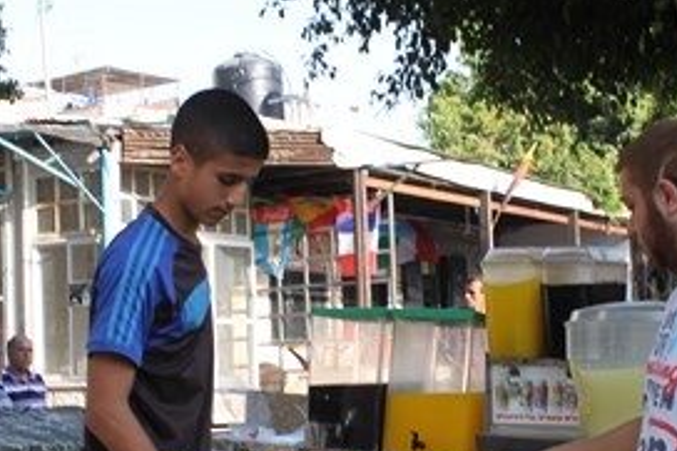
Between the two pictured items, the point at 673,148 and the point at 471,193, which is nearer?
the point at 673,148

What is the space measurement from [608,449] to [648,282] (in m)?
11.7

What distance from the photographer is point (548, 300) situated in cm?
424

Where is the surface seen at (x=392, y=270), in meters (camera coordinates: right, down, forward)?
(0.75, 0.63, 16.63)

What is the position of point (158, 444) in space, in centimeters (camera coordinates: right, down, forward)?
(-44, 53, 287)

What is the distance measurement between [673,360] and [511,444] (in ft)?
6.08

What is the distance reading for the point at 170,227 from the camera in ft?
9.55

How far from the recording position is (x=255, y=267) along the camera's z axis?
1679 centimetres

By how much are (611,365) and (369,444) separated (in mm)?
1133

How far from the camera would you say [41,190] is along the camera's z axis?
51.4 ft

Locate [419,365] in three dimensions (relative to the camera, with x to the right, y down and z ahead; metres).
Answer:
(0.31, 0.53, 4.51)

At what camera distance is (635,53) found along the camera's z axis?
9068 millimetres

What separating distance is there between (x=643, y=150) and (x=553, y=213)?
1860 cm

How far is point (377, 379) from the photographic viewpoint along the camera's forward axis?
14.8 ft

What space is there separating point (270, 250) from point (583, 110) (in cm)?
742

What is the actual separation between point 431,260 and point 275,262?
3.93m

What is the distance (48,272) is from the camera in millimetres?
15665

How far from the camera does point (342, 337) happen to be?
4.61 m

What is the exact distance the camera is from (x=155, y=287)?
281 centimetres
